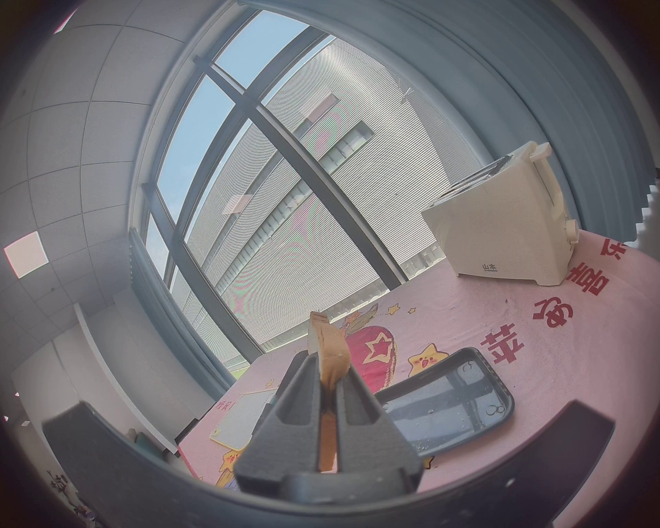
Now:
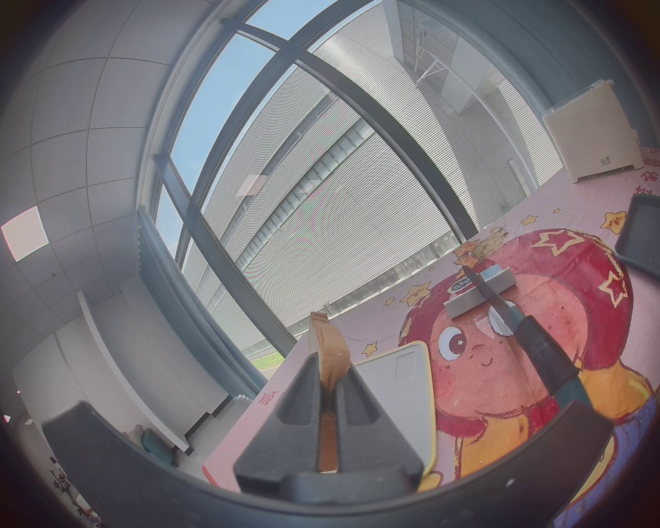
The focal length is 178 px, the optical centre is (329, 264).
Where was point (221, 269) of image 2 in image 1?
[203, 293]
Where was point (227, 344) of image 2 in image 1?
[210, 357]
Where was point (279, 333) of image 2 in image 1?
[252, 350]
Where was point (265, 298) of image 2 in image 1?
[240, 319]
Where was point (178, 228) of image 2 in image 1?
[165, 253]
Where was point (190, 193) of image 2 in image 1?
[174, 221]
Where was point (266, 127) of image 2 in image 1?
[231, 175]
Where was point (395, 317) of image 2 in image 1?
[289, 362]
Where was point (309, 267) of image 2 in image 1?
[272, 297]
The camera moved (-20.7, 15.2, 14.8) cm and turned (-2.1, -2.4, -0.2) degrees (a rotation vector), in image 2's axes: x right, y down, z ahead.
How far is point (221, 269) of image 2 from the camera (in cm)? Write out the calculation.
Match in image 1: (203, 293)
Lens distortion: too large to triangulate
Estimated depth ≈ 117.1 cm
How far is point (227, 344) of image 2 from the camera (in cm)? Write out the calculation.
Match in image 1: (210, 357)
Lens distortion: too large to triangulate
Estimated depth ≈ 125.0 cm
